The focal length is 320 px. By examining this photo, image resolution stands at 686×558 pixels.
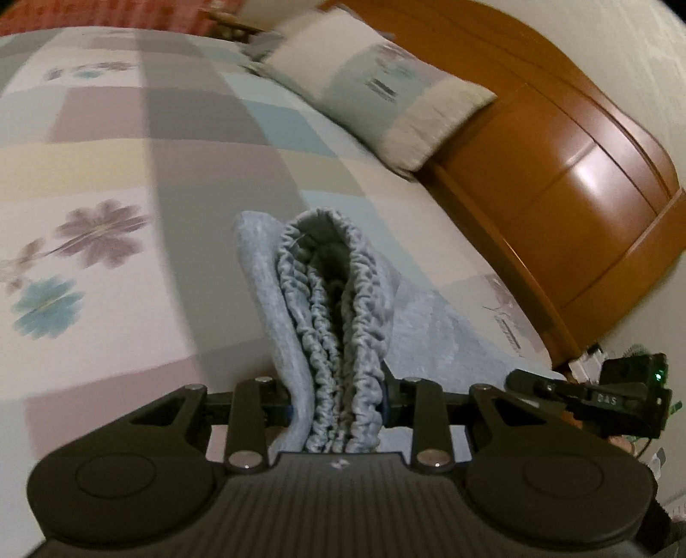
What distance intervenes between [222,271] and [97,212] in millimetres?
172

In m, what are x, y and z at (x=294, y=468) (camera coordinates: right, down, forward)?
(-0.010, 0.037, 0.059)

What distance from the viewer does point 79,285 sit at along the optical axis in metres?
0.227

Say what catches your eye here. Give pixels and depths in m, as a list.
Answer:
- orange wooden headboard [570, 180]: 0.613 m
- patchwork sheet [129, 180]: 0.327 m
- pillow [377, 90]: 0.707 m

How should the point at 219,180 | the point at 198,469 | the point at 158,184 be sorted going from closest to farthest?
the point at 198,469 < the point at 158,184 < the point at 219,180

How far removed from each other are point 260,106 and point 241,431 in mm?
763

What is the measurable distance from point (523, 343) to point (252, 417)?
0.670 meters

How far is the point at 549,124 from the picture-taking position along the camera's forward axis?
633mm

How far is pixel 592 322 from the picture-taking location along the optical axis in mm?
591

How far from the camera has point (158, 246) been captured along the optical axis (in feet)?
0.994

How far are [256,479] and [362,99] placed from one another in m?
0.859

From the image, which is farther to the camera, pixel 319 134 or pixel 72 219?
pixel 319 134

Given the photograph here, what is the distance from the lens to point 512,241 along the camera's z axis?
2.370ft

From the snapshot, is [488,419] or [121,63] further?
[121,63]

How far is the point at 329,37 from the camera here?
2.446 feet

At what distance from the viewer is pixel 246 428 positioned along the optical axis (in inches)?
2.88

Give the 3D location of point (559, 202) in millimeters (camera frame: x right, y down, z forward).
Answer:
(537, -213, 635)

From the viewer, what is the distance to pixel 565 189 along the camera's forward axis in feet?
2.042
